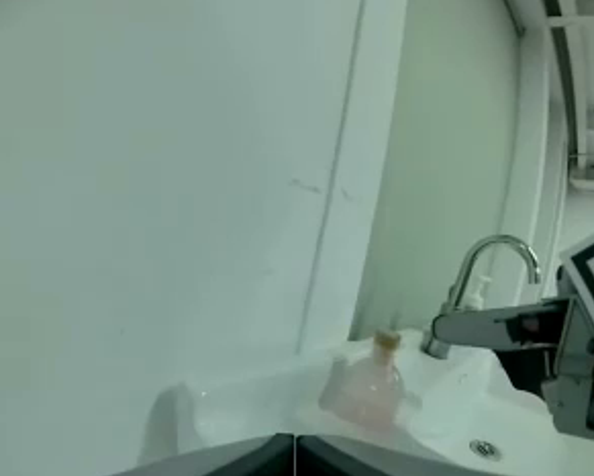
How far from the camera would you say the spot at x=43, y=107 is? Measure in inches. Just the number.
6.5

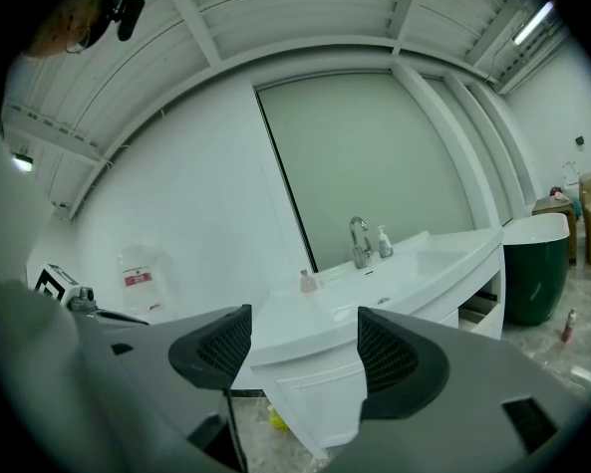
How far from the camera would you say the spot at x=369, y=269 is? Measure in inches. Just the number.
27.2

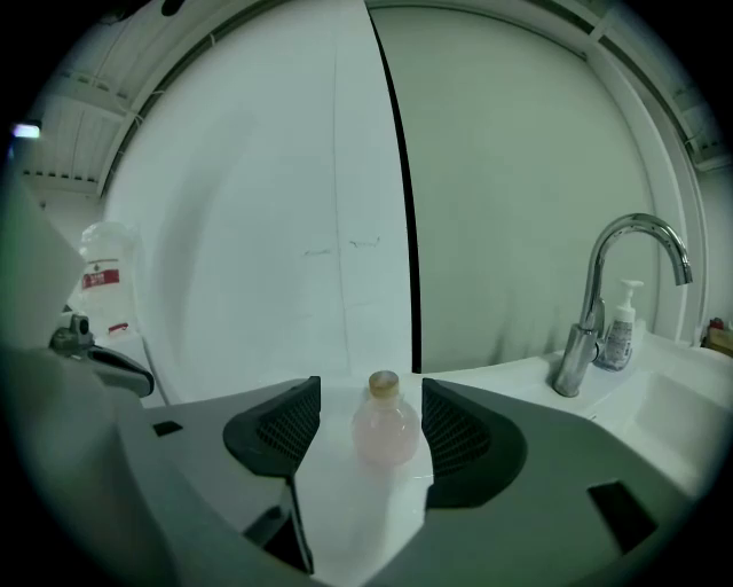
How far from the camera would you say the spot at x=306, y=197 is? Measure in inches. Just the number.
9.1

